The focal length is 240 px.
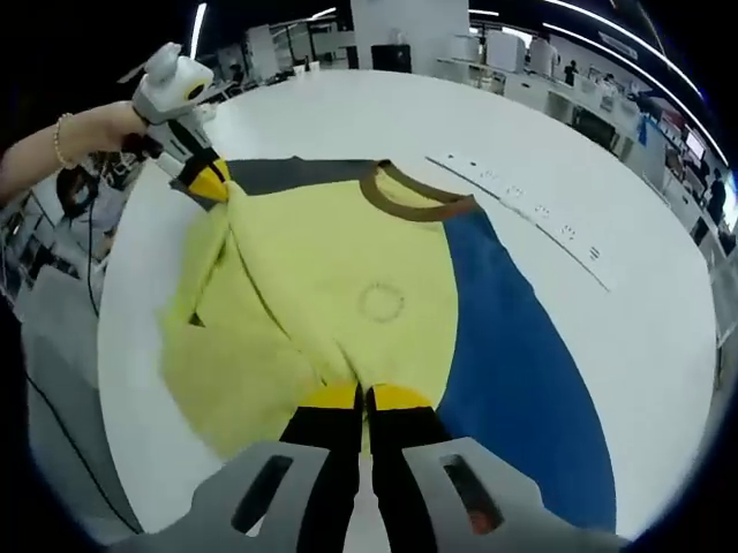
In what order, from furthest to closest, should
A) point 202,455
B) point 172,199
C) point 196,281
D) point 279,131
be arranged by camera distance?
point 279,131 → point 172,199 → point 196,281 → point 202,455

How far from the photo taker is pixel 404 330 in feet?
0.540

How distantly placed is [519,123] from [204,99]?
5.384 metres

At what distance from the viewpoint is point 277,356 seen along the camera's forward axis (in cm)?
14.4

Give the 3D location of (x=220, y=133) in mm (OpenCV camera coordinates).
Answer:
(-447, -444, 561)

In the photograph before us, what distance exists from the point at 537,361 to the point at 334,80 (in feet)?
3.803

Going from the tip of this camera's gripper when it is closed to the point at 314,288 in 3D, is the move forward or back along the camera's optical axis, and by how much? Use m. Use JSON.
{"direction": "forward", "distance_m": 0.066}

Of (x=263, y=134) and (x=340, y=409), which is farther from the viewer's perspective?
(x=263, y=134)

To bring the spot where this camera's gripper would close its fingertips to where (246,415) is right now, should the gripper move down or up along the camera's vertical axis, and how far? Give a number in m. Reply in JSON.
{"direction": "down", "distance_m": 0.028}

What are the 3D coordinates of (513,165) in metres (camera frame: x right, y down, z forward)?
(0.221, -0.166, 0.288)

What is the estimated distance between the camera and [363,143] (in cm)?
34.8

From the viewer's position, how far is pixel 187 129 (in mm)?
187

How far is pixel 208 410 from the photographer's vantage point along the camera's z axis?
116mm

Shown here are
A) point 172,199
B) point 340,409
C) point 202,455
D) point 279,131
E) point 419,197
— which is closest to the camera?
point 340,409

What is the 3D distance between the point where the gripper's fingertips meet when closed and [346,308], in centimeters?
6.7

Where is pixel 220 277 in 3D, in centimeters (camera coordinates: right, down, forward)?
(-13.0, 0.1, 19.2)

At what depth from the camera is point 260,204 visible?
26.8 cm

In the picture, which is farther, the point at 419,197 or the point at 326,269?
the point at 419,197

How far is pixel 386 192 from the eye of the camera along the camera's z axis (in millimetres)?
258

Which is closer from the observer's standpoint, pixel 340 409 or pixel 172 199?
pixel 340 409

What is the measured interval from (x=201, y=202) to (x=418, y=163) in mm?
338

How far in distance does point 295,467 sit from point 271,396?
87 millimetres

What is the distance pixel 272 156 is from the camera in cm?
36.7

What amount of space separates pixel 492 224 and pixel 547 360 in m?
0.144

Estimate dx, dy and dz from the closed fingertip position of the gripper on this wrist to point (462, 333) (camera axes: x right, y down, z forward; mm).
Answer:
(57, -15, 31)

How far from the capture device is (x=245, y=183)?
318 millimetres

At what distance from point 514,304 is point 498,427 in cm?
9.7
